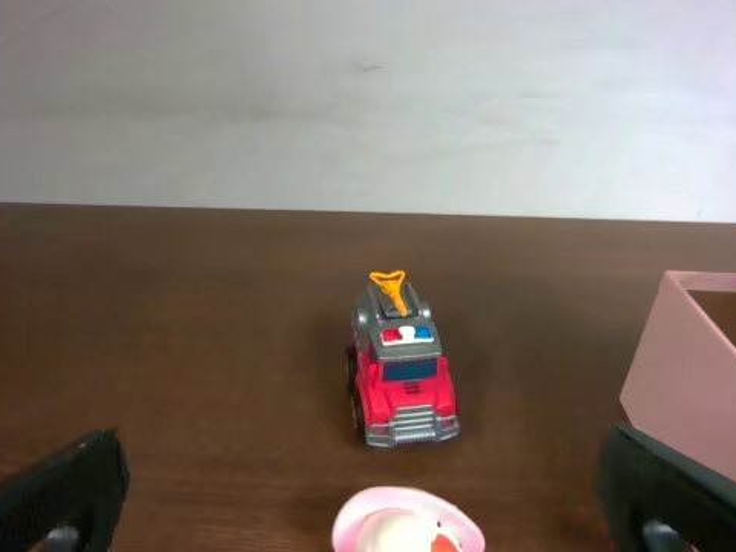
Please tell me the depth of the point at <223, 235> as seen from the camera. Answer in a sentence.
It's roughly 564 millimetres from the lens.
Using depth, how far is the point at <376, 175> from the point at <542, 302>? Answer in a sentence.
It's about 258 millimetres.
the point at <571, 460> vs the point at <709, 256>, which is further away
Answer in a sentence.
The point at <709, 256> is further.
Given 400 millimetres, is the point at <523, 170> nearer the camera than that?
nope
